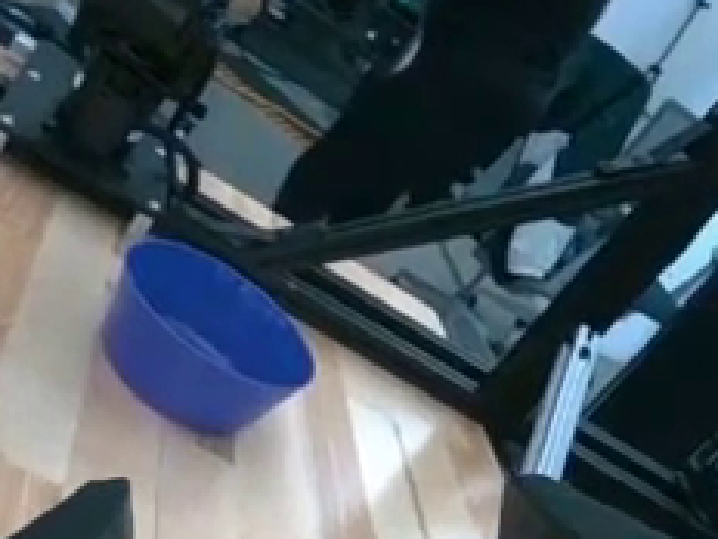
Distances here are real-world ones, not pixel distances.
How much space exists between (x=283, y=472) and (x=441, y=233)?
0.250 meters

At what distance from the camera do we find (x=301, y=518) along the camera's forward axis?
517mm

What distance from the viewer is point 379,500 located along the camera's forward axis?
588 millimetres

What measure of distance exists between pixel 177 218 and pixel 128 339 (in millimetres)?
201

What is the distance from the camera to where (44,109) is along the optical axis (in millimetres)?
666

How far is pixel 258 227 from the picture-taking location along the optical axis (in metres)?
0.796

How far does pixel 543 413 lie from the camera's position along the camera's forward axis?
751mm

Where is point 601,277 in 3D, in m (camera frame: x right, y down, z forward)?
(0.174, 0.007, 0.758)

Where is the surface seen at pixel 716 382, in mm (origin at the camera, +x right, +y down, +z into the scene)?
(1026, 335, 3028)

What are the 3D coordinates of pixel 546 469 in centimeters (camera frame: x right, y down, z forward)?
(13.2, 14.3, 72.6)

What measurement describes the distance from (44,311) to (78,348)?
0.099 ft

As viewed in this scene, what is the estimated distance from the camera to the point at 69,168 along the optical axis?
648 mm

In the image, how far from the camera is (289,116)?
3.399 meters

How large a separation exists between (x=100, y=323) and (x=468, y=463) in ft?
0.984

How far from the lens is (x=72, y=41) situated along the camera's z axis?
2.047 feet

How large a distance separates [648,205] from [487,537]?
26.3cm

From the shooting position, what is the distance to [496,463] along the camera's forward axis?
756 millimetres

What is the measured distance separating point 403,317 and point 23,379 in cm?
41.0
